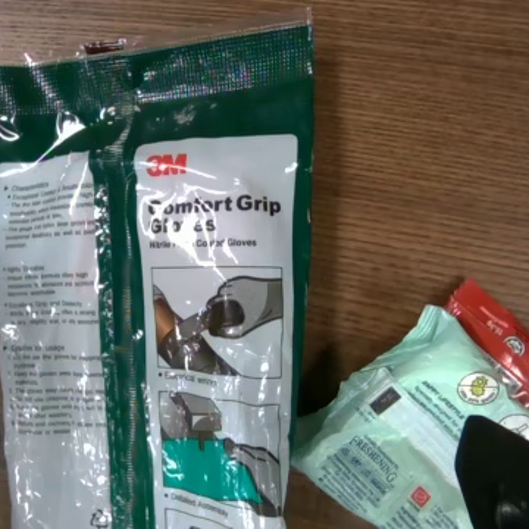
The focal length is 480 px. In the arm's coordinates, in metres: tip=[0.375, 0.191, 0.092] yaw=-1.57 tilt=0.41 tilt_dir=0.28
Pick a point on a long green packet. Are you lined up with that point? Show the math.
Long green packet: pixel (152, 134)
Going straight down, the gripper lands at: (252, 357)
Gap right in the image ≈ -0.040 m
Gap up in the image ≈ 0.080 m
Image right, in the arm's axes = (cos(yaw), sin(yaw)) = (cos(-1.57), sin(-1.57)) = (0.001, -1.000)
Image up, in the arm's axes = (-sin(yaw), cos(yaw)) = (1.000, 0.001)
Move = gap right × image right + gap up × image up = -0.040 × (0.001, -1.000) + 0.080 × (1.000, 0.001) = (0.080, 0.040) m
Target = tip + move = (0.375, 0.191) + (0.080, 0.040) = (0.455, 0.231) m
Length of the move = √(0.080² + 0.040²) = 0.089 m
Lined up (within 0.02 m)? 0.089 ≥ 0.02, so no
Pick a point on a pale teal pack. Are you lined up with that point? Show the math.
Pale teal pack: pixel (376, 441)
Going straight down, the gripper lands at: (252, 357)
Gap right in the image ≈ 0.044 m
Gap up in the image ≈ -0.030 m
Image right, in the arm's axes = (cos(yaw), sin(yaw)) = (cos(-1.57), sin(-1.57)) = (0.001, -1.000)
Image up, in the arm's axes = (-sin(yaw), cos(yaw)) = (1.000, 0.001)
Move = gap right × image right + gap up × image up = 0.044 × (0.001, -1.000) + (-0.030) × (1.000, 0.001) = (-0.030, -0.044) m
Target = tip + move = (0.375, 0.191) + (-0.030, -0.044) = (0.345, 0.147) m
Length of the move = √((-0.030)² + (-0.044)²) = 0.053 m
Lined up (within 0.02 m)? 0.053 ≥ 0.02, so no
